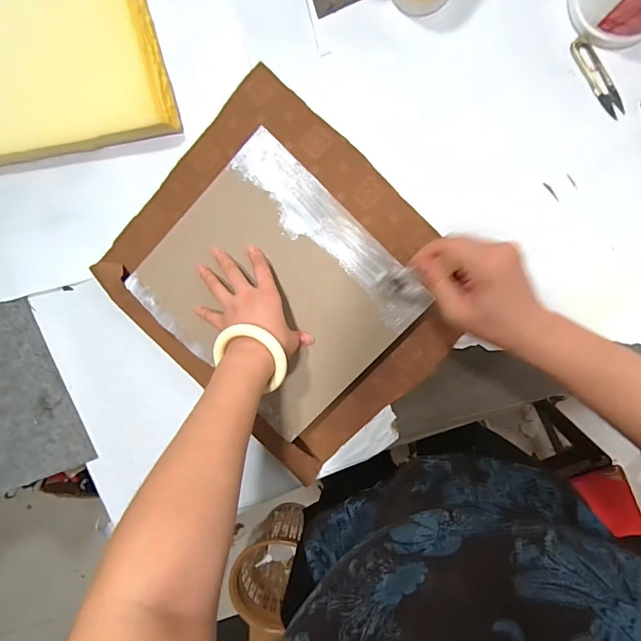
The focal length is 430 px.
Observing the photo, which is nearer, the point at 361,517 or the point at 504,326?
the point at 504,326

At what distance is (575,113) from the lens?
536 mm

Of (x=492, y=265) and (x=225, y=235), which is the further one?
(x=225, y=235)

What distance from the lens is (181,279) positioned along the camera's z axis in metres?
0.544

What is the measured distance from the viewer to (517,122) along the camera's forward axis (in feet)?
1.783

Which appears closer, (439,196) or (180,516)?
(180,516)

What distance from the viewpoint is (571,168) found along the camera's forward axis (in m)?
0.540

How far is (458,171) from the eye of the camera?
0.560m

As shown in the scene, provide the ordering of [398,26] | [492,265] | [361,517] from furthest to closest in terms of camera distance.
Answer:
[398,26]
[361,517]
[492,265]

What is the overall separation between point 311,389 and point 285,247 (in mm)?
185

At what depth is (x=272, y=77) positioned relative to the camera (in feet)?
1.806

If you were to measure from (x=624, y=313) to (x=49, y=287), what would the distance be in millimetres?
791

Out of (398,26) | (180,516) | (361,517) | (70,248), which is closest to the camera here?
(180,516)

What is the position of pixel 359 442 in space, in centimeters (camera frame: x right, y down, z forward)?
(5.5, 17.1, 59.2)

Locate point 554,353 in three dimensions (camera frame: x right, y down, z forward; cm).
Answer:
(19.4, 2.7, 35.3)

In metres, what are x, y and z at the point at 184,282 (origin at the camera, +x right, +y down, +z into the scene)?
(-0.174, -0.048, 0.545)

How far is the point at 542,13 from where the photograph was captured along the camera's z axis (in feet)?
1.722

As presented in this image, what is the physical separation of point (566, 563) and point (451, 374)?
0.386m

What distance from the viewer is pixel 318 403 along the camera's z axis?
0.559 m

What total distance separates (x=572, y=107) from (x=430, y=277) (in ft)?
1.104

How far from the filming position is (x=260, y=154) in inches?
20.51

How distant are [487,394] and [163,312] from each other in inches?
17.41

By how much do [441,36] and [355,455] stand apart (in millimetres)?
555
